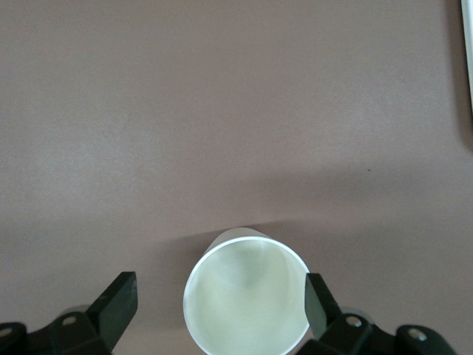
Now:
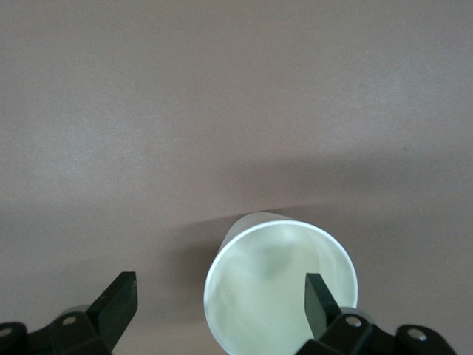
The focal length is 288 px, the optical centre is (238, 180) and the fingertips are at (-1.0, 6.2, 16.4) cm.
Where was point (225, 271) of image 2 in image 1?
[203, 281]
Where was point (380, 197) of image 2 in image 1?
[347, 214]
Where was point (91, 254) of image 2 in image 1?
[87, 266]
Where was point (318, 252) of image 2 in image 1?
[288, 267]
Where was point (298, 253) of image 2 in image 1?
[272, 265]
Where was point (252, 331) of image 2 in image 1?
[226, 334]
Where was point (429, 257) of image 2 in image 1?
[392, 267]
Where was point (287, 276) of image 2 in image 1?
[262, 286]
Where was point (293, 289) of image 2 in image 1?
[265, 298]
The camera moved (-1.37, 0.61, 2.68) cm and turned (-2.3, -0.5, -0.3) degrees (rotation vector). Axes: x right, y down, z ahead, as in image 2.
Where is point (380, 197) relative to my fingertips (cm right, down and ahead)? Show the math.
Same point in image 1: (347, 214)
Lens distortion: small
Without the rotation = (347, 214) rotated by (2.3, 0.5, 0.3) degrees = (349, 203)
Shift in x = 349 - 380 = -31 px
Pixels from centre = 349 - 238 = 111 px
Depth = (focal length * move right - pixels from centre * move ahead) / shift = (288 * (-1.37) - 111 * 2.68) / (-31) = (-394.56 - 297.48) / (-31) = -692.04 / (-31) = 22.3 cm
Right of the camera = (x - centre x) * depth / focal length = (380 - 238) * 22.3 / 288 = 11.0 cm
Down from the camera = (y - centre y) * depth / focal length = (197 - 180) * 22.3 / 288 = 1.3 cm
From the fingertips = (right, down, depth) - fingertips = (11.0, 1.3, 22.3) - (-1.0, 6.2, 16.4) = (12.0, -4.9, 5.9) cm
Would the fingertips close on that exact spot? no
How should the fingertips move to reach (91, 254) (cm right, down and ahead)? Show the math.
Same point in image 1: (87, 266)
Lens distortion: small
Without the rotation = (87, 266) rotated by (2.3, 0.5, 0.3) degrees = (91, 252)
Shift in y = 252 - 254 = -2 px, too small to triangulate
Estimated depth ≈ 21.8 cm
Right of the camera ≈ -11.3 cm
Down from the camera ≈ 5.7 cm
From the fingertips = (right, down, depth) - fingertips = (-11.3, 5.7, 21.8) - (-1.0, 6.2, 16.4) = (-10.3, -0.5, 5.4) cm
Would the fingertips close on that exact spot? no
